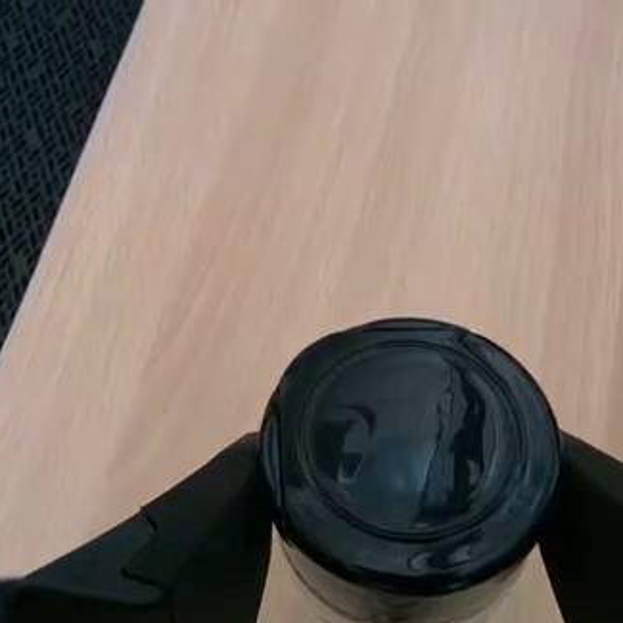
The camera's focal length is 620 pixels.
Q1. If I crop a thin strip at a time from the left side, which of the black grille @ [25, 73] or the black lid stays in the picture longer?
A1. the black lid

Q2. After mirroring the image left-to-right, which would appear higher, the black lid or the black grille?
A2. the black grille

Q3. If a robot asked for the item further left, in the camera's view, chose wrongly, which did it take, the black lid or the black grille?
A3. the black lid

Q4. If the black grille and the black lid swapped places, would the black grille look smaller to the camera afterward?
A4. no

